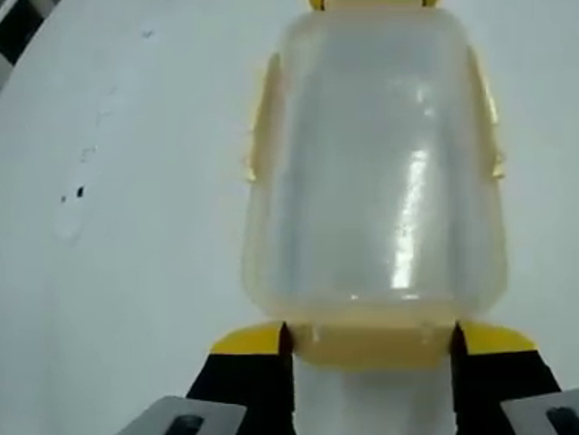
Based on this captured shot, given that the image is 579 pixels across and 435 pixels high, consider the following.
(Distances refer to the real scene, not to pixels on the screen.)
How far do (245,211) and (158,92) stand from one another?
16.9cm

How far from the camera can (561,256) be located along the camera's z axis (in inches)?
6.06

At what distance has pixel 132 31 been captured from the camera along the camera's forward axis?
1.179 feet

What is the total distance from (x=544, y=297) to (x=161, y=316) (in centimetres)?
25.7

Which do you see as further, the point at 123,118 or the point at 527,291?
the point at 123,118

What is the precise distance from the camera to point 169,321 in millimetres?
221

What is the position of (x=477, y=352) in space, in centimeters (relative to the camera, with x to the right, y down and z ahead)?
(5.1, 4.2, 7.9)

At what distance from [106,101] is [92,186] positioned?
0.106 metres

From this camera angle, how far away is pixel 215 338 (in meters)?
0.208

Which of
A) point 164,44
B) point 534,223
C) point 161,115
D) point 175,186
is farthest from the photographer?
point 164,44

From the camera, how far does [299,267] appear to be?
194mm

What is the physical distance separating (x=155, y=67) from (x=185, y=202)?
0.174 m

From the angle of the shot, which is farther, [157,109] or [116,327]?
[157,109]

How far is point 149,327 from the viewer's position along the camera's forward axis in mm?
225

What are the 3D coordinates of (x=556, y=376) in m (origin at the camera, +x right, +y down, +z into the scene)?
(0.152, 0.109, 0.135)

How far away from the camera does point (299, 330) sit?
0.119 meters

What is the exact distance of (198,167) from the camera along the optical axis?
24.9 centimetres

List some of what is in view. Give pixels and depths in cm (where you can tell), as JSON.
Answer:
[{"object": "clear plastic container", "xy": [376, 171]}, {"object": "white table", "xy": [99, 186], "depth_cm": 28.2}, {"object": "yellow end latch", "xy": [372, 347], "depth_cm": 11.4}]
